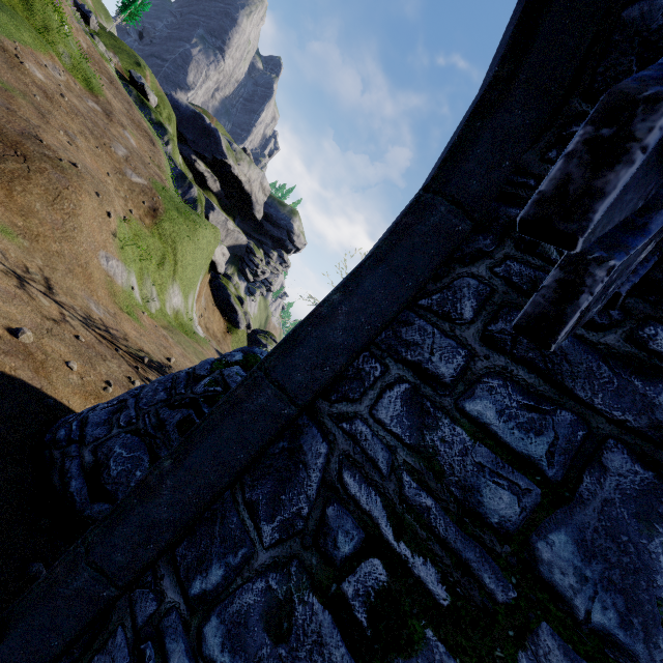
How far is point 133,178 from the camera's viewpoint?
66.8 feet

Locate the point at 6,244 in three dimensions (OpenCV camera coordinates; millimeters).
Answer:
(-8366, -2228, 8539)

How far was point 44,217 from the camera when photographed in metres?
10.8

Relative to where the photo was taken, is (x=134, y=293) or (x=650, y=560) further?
(x=134, y=293)

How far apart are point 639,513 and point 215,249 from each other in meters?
34.2

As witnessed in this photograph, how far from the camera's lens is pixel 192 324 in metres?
25.9

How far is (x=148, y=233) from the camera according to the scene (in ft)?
63.1

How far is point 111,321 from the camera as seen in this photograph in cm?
1092

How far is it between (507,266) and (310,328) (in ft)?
3.70

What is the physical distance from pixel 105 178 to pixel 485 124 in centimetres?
2097

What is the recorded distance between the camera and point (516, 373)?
1562 mm

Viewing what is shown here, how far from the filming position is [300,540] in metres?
1.59

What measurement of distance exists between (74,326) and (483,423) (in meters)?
9.79

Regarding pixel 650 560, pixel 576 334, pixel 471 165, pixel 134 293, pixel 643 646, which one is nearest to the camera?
pixel 643 646

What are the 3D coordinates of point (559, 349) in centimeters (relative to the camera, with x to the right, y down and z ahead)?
(104, 8, 151)

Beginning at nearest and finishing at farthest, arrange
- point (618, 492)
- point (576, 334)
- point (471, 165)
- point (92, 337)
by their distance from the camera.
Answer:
point (618, 492), point (576, 334), point (471, 165), point (92, 337)

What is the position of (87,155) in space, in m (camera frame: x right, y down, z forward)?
(-12.19, -8.77, 16.56)

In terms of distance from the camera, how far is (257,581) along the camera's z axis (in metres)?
1.58

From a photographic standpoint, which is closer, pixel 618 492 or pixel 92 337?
pixel 618 492

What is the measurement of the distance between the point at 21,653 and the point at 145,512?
933 mm

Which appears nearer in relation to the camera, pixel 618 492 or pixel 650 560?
pixel 650 560

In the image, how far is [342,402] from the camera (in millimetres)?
1860

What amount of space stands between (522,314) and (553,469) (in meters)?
0.68
